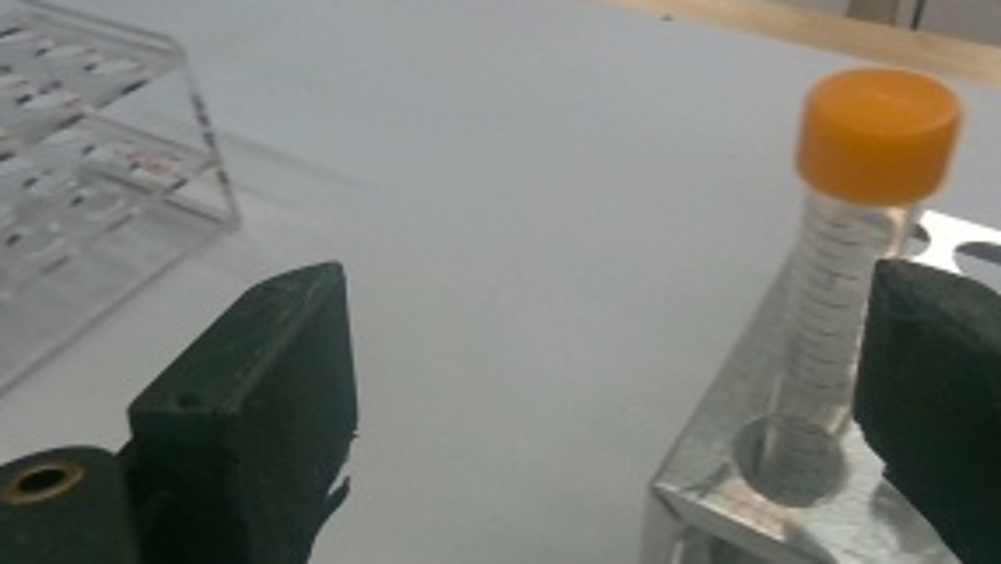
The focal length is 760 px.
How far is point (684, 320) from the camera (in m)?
0.26
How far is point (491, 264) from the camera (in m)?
0.28
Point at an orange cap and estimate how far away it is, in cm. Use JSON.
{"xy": [880, 124], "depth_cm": 10.1}
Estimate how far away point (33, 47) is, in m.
0.25
